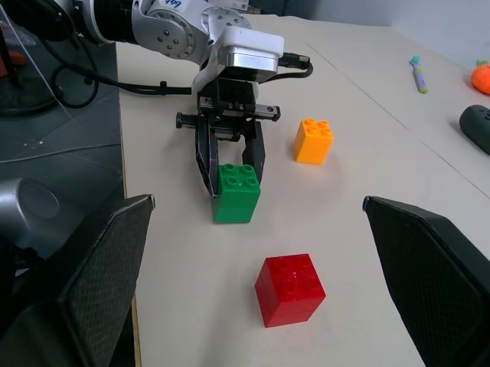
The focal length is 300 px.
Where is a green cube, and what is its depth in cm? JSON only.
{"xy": [239, 187], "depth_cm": 23.6}
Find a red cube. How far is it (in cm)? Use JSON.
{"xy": [289, 290], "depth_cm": 17.8}
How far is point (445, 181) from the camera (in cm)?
35.9
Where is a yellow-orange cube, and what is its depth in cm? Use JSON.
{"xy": [314, 141], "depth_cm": 31.5}
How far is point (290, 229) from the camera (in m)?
0.263
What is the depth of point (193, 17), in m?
0.279
